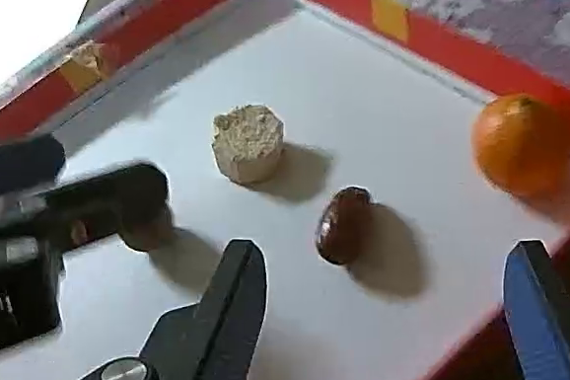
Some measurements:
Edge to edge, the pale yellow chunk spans 1.2 inches.
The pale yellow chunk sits 9.2 inches from the camera.
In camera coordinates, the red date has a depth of 7.8 inches.
